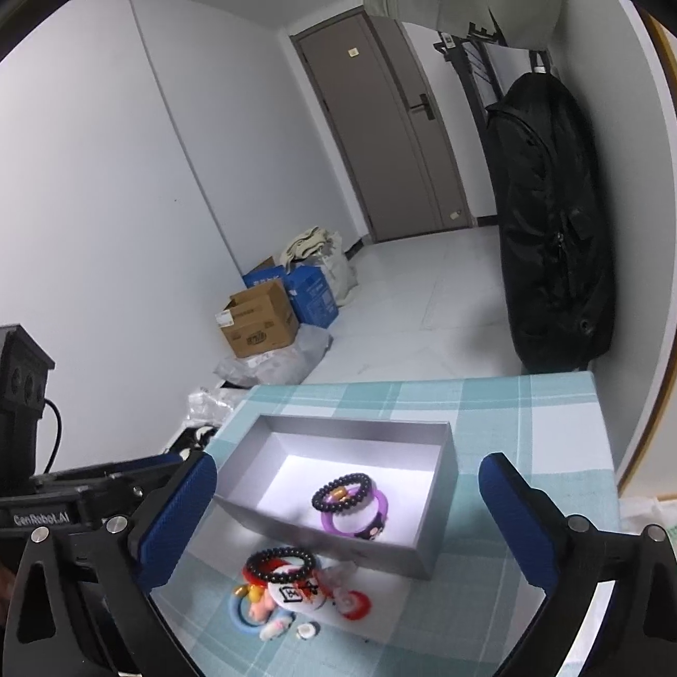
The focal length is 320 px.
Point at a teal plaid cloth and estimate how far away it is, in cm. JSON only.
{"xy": [455, 626], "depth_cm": 14.2}
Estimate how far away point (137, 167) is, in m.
0.868
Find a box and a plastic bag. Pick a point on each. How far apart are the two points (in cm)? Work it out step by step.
Box: pixel (258, 321), depth ≈ 118.1 cm
Plastic bag: pixel (287, 365), depth ≈ 117.1 cm
Offset across the image ≈ 20.5 cm
Depth offset = 118.1 - 117.1 = 1.0 cm
Straight-line distance = sqrt(offset across the image^2 + depth offset^2) = sqrt(20.5^2 + 1.0^2) = 20.5 cm
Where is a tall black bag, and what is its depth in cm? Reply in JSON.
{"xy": [556, 252], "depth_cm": 31.7}
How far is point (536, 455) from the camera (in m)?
0.224
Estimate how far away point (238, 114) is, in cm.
129.7
